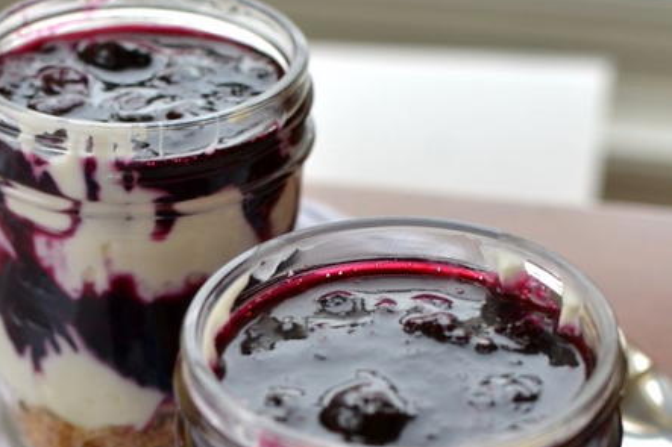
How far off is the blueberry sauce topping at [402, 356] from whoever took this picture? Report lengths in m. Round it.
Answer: 0.37 m
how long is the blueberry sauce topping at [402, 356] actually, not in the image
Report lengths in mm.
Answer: 59 mm
